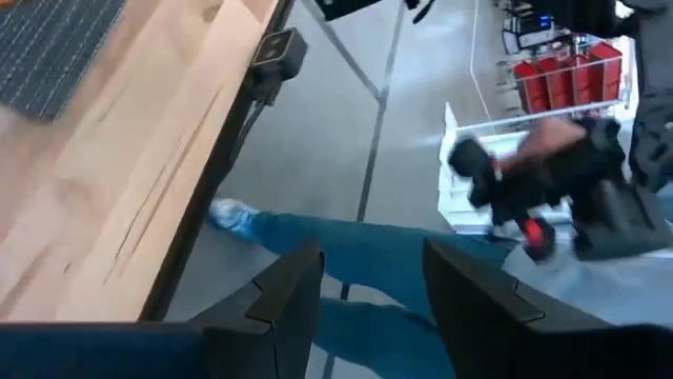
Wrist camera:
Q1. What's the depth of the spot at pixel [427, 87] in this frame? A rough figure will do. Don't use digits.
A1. three thousand seventy-eight millimetres

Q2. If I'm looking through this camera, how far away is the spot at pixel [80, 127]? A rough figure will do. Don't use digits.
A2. two hundred thirty-nine millimetres

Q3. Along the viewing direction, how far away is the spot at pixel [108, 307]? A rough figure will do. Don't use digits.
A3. two hundred fifty millimetres

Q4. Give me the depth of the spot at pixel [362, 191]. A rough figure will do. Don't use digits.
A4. two thousand seventy-eight millimetres

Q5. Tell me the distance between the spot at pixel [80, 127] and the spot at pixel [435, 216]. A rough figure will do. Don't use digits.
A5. three thousand thirty millimetres

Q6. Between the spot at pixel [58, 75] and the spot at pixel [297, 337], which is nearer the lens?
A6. the spot at pixel [297, 337]

